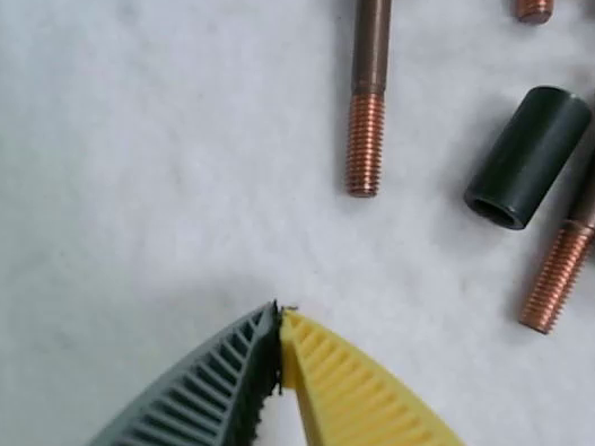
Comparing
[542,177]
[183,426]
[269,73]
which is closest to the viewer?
[183,426]

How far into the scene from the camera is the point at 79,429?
141 millimetres

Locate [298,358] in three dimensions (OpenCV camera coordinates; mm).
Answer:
(0, 28, 105)

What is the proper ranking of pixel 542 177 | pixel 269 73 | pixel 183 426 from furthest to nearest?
pixel 269 73, pixel 542 177, pixel 183 426

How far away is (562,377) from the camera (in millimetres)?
132

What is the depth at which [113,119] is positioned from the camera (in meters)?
0.15

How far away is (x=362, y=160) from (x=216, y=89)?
5.0 cm

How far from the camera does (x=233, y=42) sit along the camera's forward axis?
0.510ft

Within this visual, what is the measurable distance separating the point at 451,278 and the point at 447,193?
0.078 ft

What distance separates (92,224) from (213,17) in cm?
7.1

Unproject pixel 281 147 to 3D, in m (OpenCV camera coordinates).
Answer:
(-0.005, -0.022, 0.149)

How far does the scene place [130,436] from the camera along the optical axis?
0.08m

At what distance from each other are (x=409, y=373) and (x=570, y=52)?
102mm

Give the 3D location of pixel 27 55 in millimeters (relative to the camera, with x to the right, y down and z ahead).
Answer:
(-82, -51, 160)

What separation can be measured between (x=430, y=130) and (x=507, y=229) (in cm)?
3.5

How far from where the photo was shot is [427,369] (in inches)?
5.34

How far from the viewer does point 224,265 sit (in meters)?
0.14

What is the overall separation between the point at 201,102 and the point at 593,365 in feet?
0.43

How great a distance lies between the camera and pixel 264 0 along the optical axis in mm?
157

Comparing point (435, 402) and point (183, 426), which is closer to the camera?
point (183, 426)

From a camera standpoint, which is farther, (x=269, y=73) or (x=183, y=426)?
(x=269, y=73)

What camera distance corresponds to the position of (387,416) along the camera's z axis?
0.09m

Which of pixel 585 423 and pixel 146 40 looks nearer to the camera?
pixel 585 423
